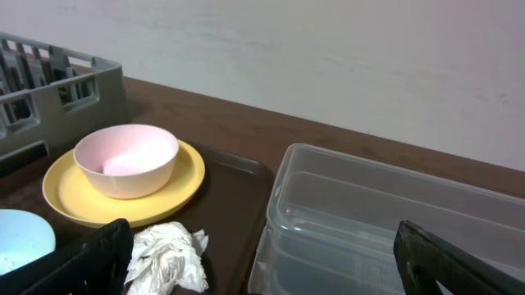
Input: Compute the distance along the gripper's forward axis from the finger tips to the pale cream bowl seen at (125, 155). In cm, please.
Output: 25.3 centimetres
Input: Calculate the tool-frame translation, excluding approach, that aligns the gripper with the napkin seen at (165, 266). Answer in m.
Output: left 0.082 metres, down 0.116 metres
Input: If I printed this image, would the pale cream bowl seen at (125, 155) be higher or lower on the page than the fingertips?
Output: higher
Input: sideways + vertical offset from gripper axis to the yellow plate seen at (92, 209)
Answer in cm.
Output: left 18.8 centimetres, down 11.4 centimetres
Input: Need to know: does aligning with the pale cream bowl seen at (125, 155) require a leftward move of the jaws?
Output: yes
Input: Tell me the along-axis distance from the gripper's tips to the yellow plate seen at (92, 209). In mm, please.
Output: 165 millimetres
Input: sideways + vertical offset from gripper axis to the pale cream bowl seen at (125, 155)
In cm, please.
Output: left 18.8 centimetres, down 9.1 centimetres
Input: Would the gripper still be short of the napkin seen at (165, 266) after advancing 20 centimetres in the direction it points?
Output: no
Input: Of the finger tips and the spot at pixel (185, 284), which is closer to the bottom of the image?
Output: the spot at pixel (185, 284)
